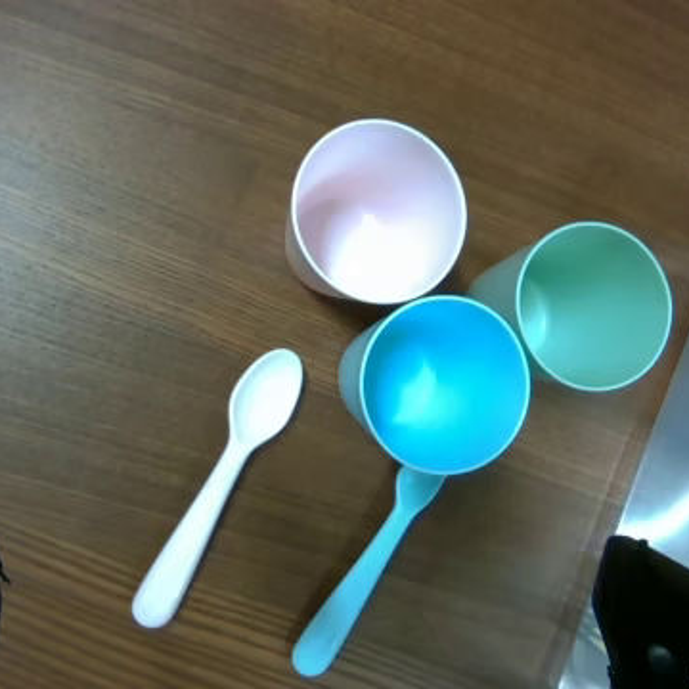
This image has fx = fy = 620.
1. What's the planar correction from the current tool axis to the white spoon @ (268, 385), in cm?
Go 1.7 cm to the left and 9.0 cm down.
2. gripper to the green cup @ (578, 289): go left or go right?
Easy: right.
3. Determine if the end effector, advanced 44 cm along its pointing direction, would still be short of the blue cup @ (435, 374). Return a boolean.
False
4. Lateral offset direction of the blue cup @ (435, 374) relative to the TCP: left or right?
For the blue cup @ (435, 374), it's right.
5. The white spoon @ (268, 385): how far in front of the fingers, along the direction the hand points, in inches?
About 8.4 in along the axis.
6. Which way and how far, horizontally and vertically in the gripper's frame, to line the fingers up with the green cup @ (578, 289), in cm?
Aligning the claw with the green cup @ (578, 289) in the end effector's frame takes 14.8 cm to the right and 4.7 cm down.
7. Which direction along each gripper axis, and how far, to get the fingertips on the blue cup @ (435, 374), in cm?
In gripper coordinates, the offset from the fingertips to the blue cup @ (435, 374) is 7.2 cm to the right, 8.9 cm down and 22.4 cm forward.
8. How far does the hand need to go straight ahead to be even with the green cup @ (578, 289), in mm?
The green cup @ (578, 289): 241 mm.
